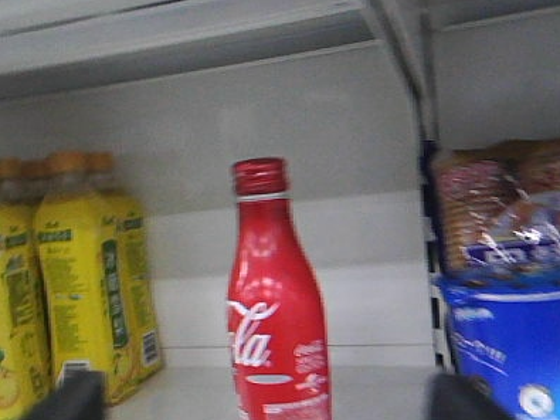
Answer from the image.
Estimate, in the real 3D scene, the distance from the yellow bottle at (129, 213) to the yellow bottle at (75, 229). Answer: 10 cm
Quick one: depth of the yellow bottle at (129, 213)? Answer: 66 cm
